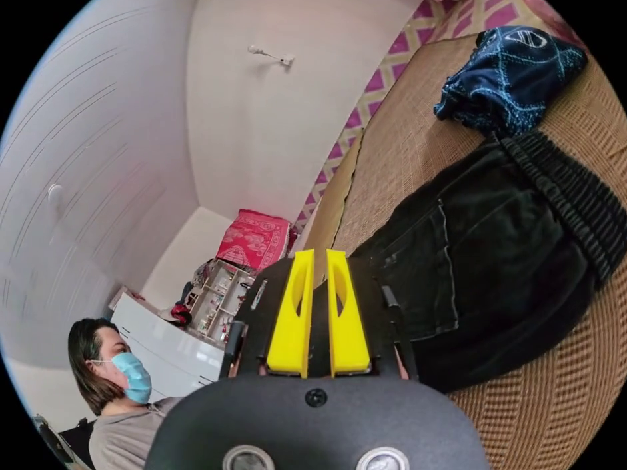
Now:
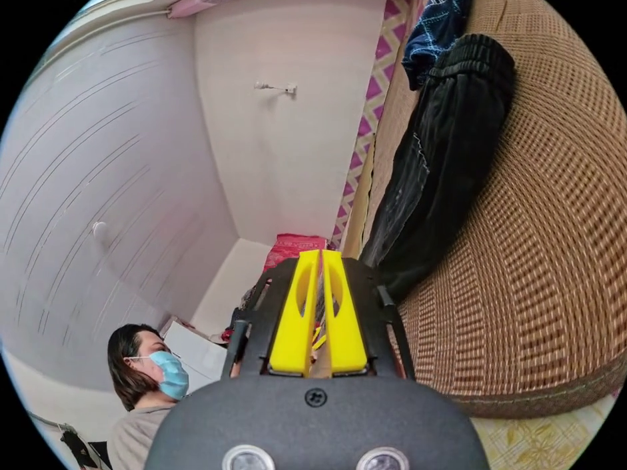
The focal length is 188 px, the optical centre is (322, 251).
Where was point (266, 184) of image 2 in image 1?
[237, 156]
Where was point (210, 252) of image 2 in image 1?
[167, 220]
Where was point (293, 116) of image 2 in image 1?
[282, 90]
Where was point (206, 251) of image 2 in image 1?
[163, 218]
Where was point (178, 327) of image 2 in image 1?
[129, 300]
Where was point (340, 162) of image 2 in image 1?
[320, 149]
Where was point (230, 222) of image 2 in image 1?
[192, 189]
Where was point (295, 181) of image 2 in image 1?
[268, 158]
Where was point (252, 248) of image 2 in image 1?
[212, 219]
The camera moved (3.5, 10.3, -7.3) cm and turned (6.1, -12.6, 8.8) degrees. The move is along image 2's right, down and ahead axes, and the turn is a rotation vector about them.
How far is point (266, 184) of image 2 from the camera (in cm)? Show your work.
Same point in image 1: (237, 156)
Lens distortion: too large to triangulate
Depth ≈ 239.4 cm
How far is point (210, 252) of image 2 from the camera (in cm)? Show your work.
Same point in image 1: (167, 220)
Lens distortion: too large to triangulate
Depth ≈ 283.2 cm
